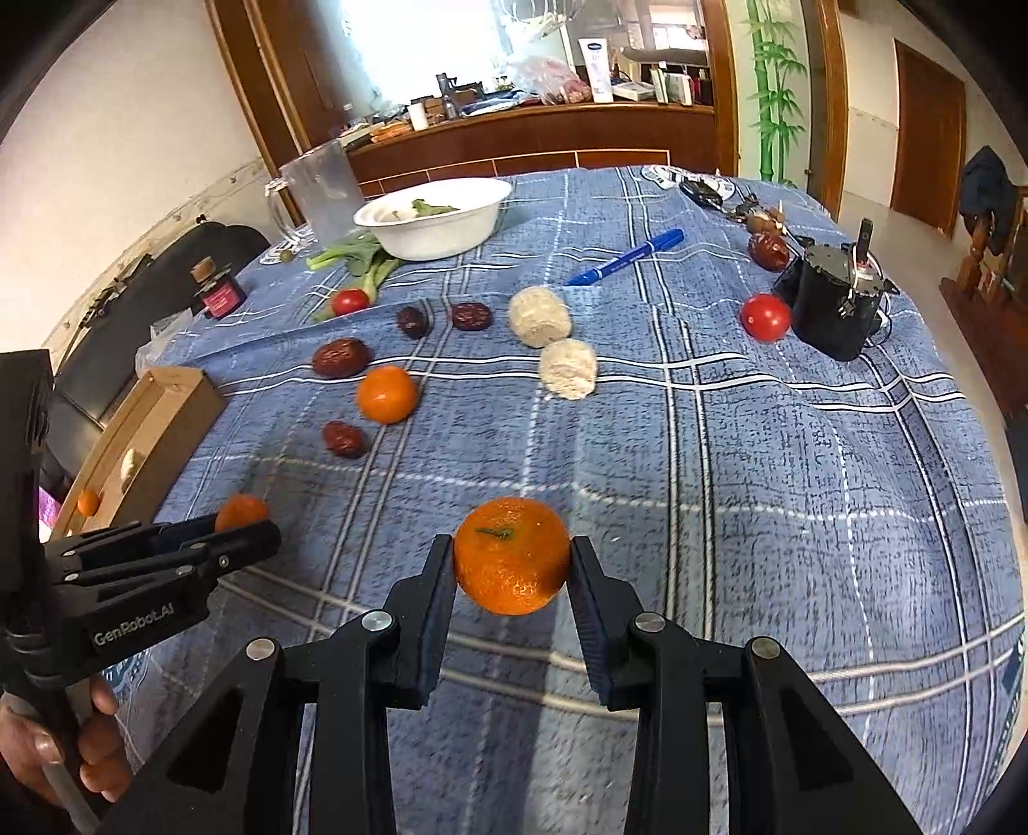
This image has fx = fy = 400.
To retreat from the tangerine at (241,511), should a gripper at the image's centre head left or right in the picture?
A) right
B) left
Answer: A) right
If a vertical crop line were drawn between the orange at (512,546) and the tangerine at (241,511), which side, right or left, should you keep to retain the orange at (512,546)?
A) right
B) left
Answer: A) right
